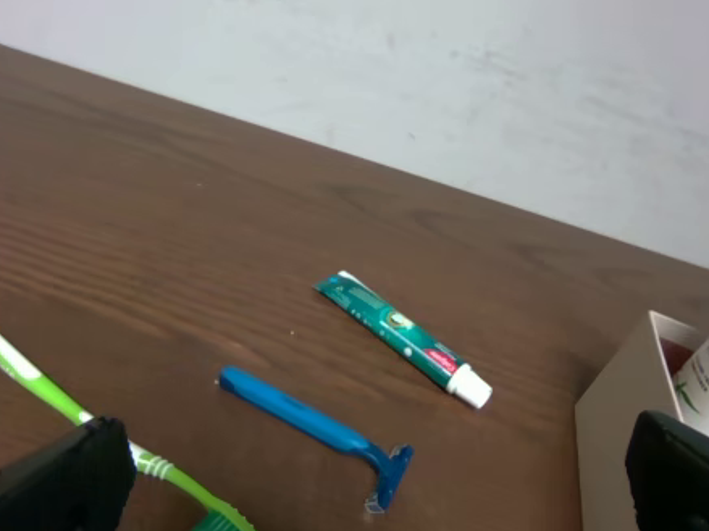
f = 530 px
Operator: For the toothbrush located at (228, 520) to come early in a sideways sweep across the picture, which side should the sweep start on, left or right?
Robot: left
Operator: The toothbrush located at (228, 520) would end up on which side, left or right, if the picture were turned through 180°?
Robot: right
